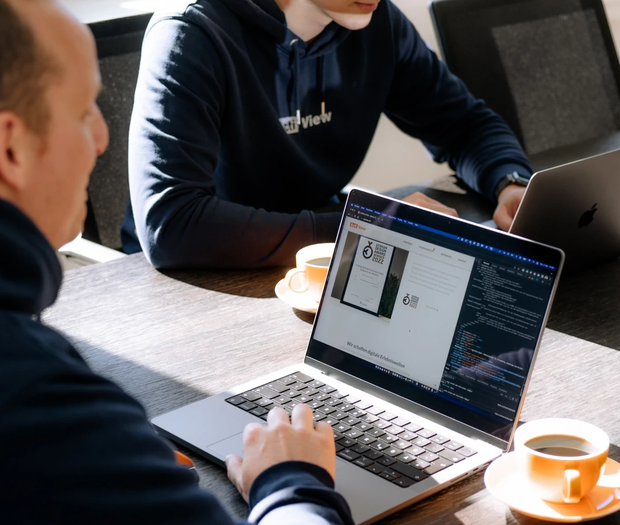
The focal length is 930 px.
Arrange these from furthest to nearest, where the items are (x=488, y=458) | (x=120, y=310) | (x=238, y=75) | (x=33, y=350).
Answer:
(x=238, y=75)
(x=120, y=310)
(x=488, y=458)
(x=33, y=350)

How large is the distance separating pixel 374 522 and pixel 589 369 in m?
0.40

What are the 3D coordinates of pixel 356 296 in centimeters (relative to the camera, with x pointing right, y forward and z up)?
(5, 106, -4)

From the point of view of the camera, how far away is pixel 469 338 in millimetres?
954

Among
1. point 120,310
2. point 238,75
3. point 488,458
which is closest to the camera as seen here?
point 488,458

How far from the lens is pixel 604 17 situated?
7.73 feet

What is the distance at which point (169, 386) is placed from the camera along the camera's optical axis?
106cm

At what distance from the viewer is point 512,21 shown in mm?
2189

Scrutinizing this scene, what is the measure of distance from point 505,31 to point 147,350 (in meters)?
1.38

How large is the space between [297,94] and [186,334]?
2.51 ft

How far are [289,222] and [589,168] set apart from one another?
447mm

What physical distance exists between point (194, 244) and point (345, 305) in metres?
0.39

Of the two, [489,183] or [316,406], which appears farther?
[489,183]

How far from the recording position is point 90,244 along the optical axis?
1.68 meters

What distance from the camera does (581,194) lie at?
1.23 metres

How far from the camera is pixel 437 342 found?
0.98 meters

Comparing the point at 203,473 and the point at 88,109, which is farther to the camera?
the point at 203,473

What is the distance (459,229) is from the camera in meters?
0.97

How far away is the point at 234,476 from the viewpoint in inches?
33.7

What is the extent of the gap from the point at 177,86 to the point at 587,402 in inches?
32.8

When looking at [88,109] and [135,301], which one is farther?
[135,301]

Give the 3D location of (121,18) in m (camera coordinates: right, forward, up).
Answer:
(-0.37, 1.83, 0.48)

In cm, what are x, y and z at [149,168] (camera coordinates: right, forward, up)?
(-25, 147, 15)
